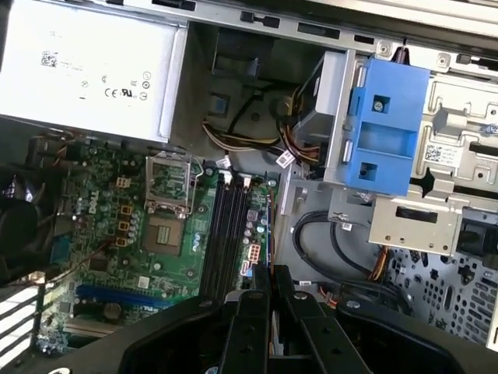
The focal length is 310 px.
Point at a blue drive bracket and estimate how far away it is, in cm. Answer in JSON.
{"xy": [386, 107], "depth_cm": 19.6}
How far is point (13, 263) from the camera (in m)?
0.250
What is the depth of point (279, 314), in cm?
12.3
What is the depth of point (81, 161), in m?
0.338
